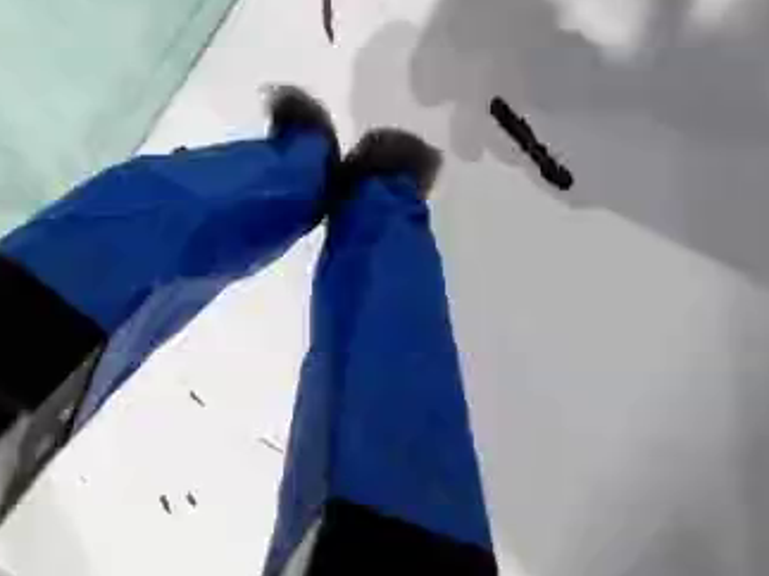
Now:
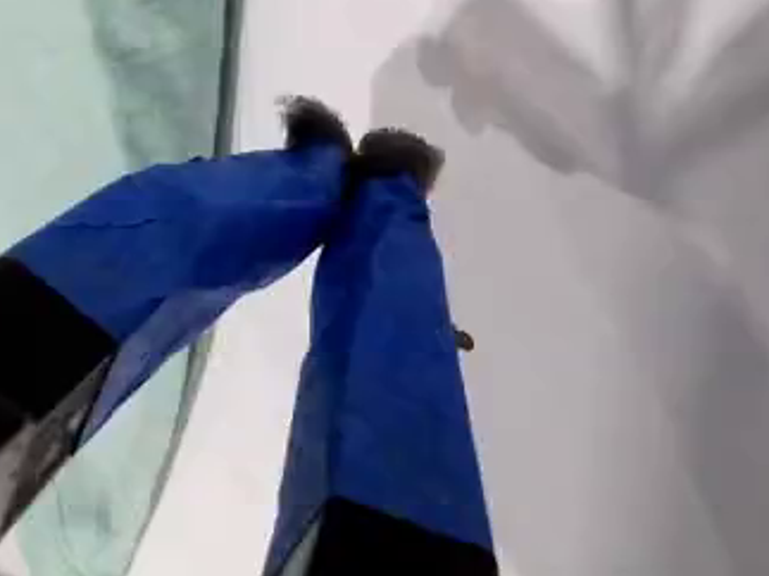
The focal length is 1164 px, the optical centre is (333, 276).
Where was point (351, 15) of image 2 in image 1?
out of view
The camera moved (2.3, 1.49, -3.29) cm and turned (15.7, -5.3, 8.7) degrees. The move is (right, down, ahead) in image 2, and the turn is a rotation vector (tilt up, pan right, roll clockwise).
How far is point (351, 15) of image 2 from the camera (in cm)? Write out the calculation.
In image 1: out of view, so can't triangulate
Depth by eye ≈ 17.5 cm
